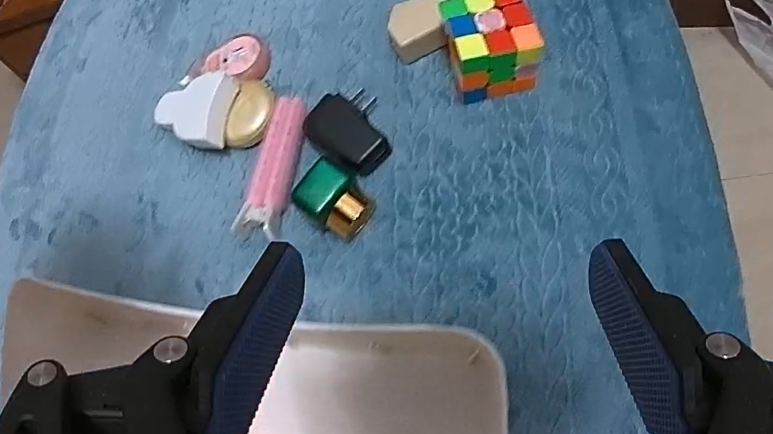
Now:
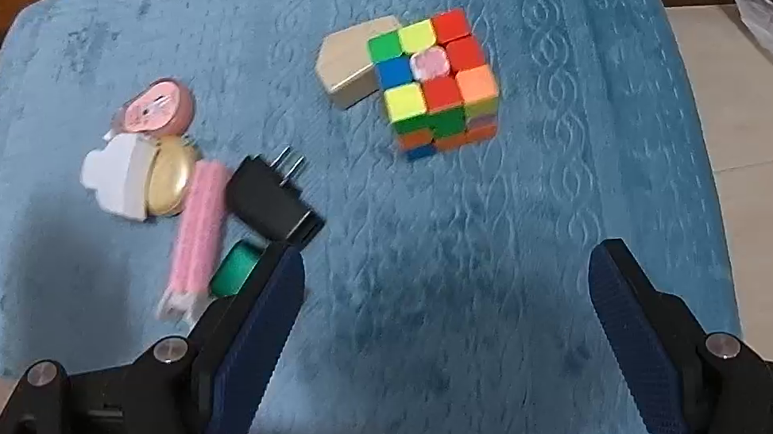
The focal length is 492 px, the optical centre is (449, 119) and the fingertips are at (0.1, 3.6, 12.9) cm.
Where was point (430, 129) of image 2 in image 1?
[488, 72]
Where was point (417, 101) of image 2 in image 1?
[481, 46]
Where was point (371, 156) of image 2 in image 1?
[432, 99]
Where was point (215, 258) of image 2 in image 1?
[291, 179]
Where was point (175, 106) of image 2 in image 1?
[255, 55]
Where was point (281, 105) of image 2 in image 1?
[352, 59]
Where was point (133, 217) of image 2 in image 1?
[213, 146]
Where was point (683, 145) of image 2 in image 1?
[684, 101]
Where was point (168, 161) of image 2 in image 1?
[249, 99]
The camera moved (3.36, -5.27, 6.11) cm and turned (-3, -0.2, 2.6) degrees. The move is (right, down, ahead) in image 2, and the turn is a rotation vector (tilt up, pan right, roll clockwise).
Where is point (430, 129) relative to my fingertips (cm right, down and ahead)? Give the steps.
Same point in image 1: (488, 72)
Lens distortion: small
Without the rotation = (488, 72) rotated by (3, 0.2, -2.6) degrees = (487, 44)
Disparity in y = 44 - 129 = -85 px
Pixels from centre = 44 - 119 = -75 px
Depth = (focal length × move down - pixels from centre × move ahead) / disparity = (492 × (-5.27) - (-75) × 6.11) / (-85) = (-2592.84 - (-458.25)) / (-85) = -2134.59 / (-85) = 25.1 cm
Right of the camera = (x - centre x) × depth / focal length = (430 - 449) × 25.1 / 492 = -1.0 cm
Down from the camera = (y - centre y) × depth / focal length = (129 - 119) × 25.1 / 492 = 0.5 cm
Offset = (right, down, depth) - fingertips = (-1.0, 0.5, 25.1) - (0.1, 3.6, 12.9) = (-1.1, -3.1, 12.2) cm
Between the fingers? no
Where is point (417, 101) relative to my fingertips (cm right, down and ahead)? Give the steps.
Same point in image 1: (481, 46)
Lens distortion: small
Without the rotation = (481, 46) rotated by (3, 0.2, -2.6) degrees = (479, 18)
Disparity in y = 18 - 101 = -83 px
Pixels from centre = 18 - 119 = -101 px
Depth = (focal length × move down - pixels from centre × move ahead) / disparity = (492 × (-5.27) - (-101) × 6.11) / (-83) = (-2592.84 - (-617.11)) / (-83) = -1975.73 / (-83) = 23.8 cm
Right of the camera = (x - centre x) × depth / focal length = (417 - 449) × 23.8 / 492 = -1.5 cm
Down from the camera = (y - centre y) × depth / focal length = (101 - 119) × 23.8 / 492 = -0.9 cm
Offset = (right, down, depth) - fingertips = (-1.5, -0.9, 23.8) - (0.1, 3.6, 12.9) = (-1.6, -4.5, 10.9) cm
Between the fingers? no
